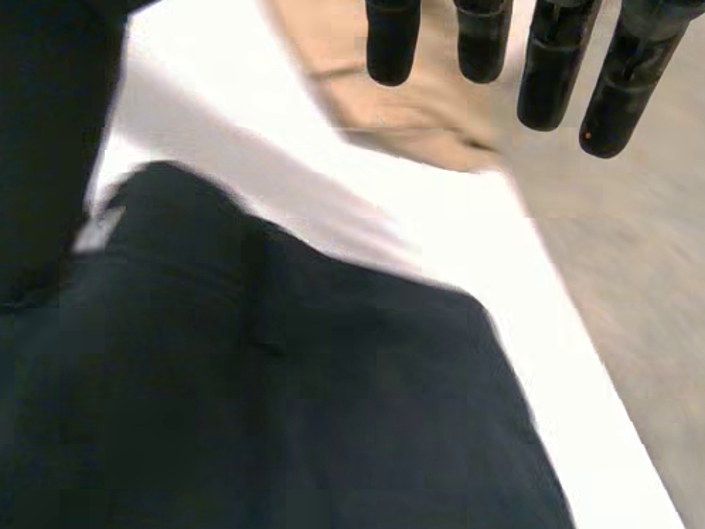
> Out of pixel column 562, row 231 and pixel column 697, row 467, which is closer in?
pixel column 697, row 467
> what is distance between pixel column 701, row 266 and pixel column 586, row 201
about 17.8 cm
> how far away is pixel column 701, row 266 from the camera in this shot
about 62.9 cm
